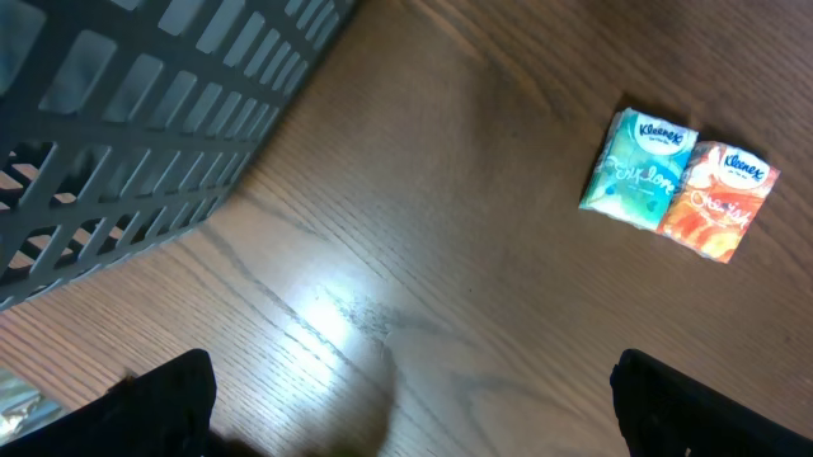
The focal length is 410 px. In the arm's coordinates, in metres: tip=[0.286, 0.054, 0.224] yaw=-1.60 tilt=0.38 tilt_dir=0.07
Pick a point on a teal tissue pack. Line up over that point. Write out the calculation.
Teal tissue pack: pixel (633, 185)
Where the gripper would land: (419, 248)
Error right in the picture ≈ 0.148 m
Error up in the picture ≈ 0.050 m
Picture right, in the arm's axes = (cos(yaw), sin(yaw)) = (cos(-1.60), sin(-1.60)) = (-0.029, -1.000)
Picture up, in the arm's axes = (-sin(yaw), cos(yaw)) = (1.000, -0.029)
Move = error right × picture right + error up × picture up = 0.148 × (-0.029, -1.000) + 0.050 × (1.000, -0.029) = (0.046, -0.149) m
Goal = tip + move = (0.286, 0.054) + (0.046, -0.149) = (0.332, -0.095) m
Length of the move = √(0.046² + (-0.149)²) = 0.156 m
Lined up to begin with (within 0.02 m)? 0.156 ≥ 0.02, so no
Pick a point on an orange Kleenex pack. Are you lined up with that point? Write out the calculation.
Orange Kleenex pack: pixel (729, 179)
Where the gripper would land: (419, 248)
Error right in the picture ≈ 0.211 m
Error up in the picture ≈ 0.055 m
Picture right, in the arm's axes = (cos(yaw), sin(yaw)) = (cos(-1.60), sin(-1.60)) = (-0.029, -1.000)
Picture up, in the arm's axes = (-sin(yaw), cos(yaw)) = (1.000, -0.029)
Move = error right × picture right + error up × picture up = 0.211 × (-0.029, -1.000) + 0.055 × (1.000, -0.029) = (0.049, -0.213) m
Goal = tip + move = (0.286, 0.054) + (0.049, -0.213) = (0.335, -0.159) m
Length of the move = √(0.049² + (-0.213)²) = 0.219 m
Lined up (within 0.02 m)? 0.219 ≥ 0.02, so no
